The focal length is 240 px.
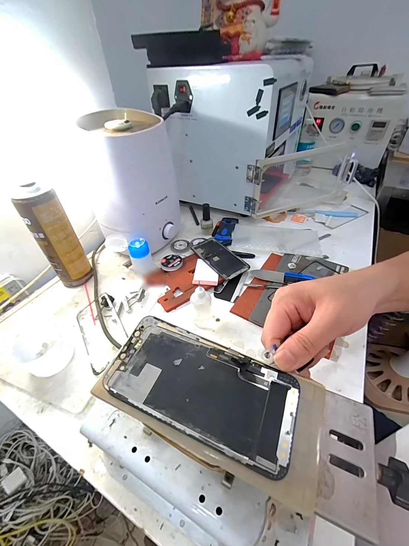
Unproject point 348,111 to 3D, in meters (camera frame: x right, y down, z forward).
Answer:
(0.467, -0.523, 0.767)

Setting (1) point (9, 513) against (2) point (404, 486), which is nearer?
(2) point (404, 486)

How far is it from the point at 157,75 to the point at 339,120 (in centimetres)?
61.9

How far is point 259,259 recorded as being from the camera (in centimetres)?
54.3

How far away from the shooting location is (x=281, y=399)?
18.0 centimetres

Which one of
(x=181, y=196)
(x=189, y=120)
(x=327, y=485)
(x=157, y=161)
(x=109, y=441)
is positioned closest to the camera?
(x=327, y=485)

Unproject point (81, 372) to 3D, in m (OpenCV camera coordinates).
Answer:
(-0.181, 0.147, 0.351)

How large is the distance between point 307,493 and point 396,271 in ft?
0.677

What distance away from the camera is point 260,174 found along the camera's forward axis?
0.545 m

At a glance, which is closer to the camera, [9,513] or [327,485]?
[327,485]

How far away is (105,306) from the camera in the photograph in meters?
0.442

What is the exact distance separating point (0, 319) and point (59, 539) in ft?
2.125

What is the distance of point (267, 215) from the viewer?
635 mm

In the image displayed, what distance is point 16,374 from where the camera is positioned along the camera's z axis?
353mm

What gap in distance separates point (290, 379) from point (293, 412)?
23mm

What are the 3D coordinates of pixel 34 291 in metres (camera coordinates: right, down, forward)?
(-0.349, 0.039, 0.487)

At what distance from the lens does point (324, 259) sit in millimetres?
513

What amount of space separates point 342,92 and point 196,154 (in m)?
0.562

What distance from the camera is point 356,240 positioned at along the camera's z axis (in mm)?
570

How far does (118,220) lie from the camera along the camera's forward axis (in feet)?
1.552

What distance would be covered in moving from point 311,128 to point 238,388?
0.885m

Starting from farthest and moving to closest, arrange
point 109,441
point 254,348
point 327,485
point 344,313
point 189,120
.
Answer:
point 189,120, point 254,348, point 109,441, point 344,313, point 327,485

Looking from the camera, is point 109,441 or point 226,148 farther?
point 226,148
